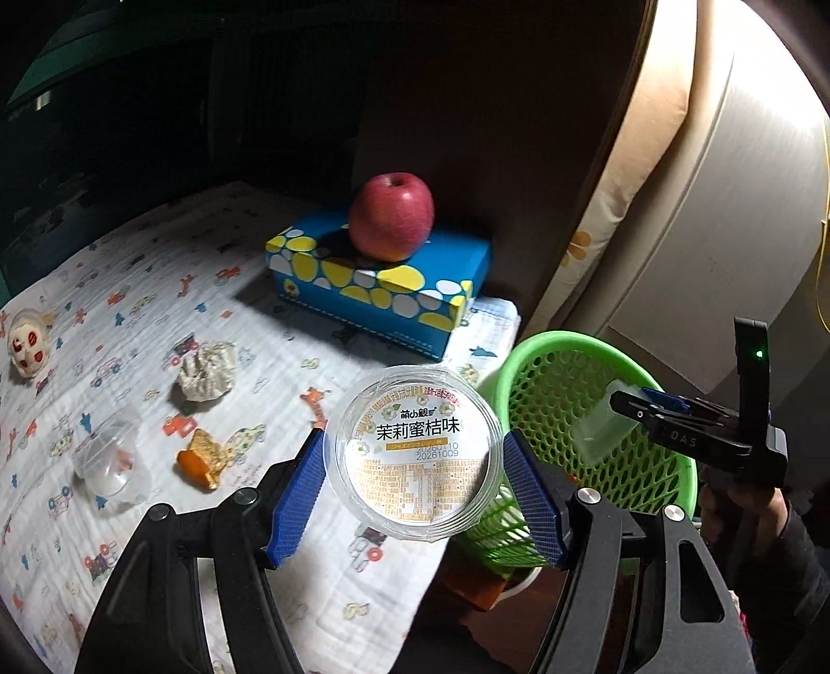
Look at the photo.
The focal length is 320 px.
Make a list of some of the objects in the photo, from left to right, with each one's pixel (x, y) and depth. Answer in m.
crumpled white paper: [208, 373]; 0.235 m
red apple: [391, 216]; 0.263 m
blue patterned box: [416, 303]; 0.291 m
green plastic basket: [550, 380]; 0.380 m

